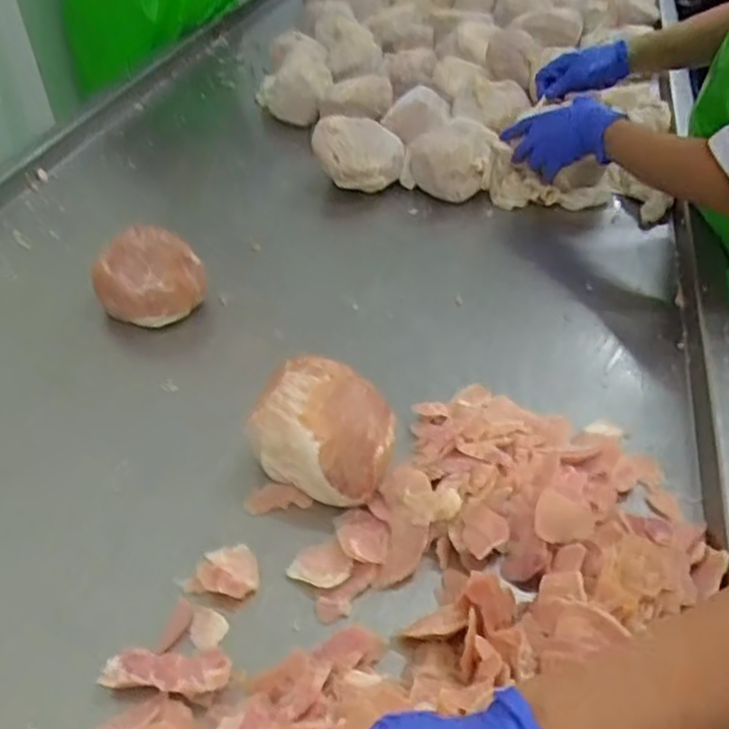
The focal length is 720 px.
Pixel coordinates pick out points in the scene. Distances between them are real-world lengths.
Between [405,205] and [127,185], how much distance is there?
0.46 metres

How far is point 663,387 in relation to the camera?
751 mm

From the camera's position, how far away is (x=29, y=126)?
1.81 m

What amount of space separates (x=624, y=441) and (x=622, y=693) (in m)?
0.37

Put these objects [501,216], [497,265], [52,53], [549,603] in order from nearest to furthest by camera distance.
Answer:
[549,603], [497,265], [501,216], [52,53]

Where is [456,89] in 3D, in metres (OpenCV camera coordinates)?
(0.169, -0.501, 1.305)

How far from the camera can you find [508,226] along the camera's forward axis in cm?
104.2

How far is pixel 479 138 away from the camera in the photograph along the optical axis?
1.14 metres

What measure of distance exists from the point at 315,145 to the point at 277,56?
49.2cm

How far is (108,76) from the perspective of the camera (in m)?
1.74

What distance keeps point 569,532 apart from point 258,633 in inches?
10.51

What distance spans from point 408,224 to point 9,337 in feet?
1.86

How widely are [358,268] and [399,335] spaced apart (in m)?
0.12

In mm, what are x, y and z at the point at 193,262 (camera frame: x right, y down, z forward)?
(-213, -126, 891)

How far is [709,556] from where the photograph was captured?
562mm

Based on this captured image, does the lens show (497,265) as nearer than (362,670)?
No

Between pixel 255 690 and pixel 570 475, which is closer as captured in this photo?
pixel 255 690

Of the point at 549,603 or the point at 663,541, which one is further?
the point at 663,541

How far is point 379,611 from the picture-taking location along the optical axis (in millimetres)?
592

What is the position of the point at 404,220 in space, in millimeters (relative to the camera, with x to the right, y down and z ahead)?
(61, -219, 1087)

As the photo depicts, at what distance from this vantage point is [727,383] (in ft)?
2.24

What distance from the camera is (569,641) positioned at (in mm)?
499

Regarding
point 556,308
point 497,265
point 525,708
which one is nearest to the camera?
point 525,708
